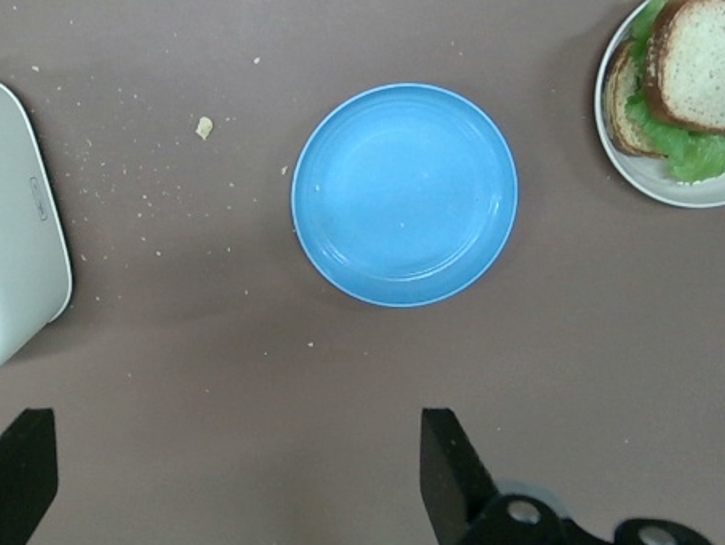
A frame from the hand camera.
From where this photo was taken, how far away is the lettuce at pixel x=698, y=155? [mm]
Looks like 523 mm.
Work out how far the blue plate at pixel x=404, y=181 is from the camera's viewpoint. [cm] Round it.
Estimated at 56 cm.
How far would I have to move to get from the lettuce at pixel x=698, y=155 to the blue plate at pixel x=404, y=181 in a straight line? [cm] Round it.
Best guess: 25 cm.
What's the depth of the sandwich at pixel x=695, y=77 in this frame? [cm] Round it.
It's about 49 cm away.
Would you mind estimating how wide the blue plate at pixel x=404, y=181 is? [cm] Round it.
Just about 20 cm.
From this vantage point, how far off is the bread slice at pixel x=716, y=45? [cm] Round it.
Estimated at 48 cm.
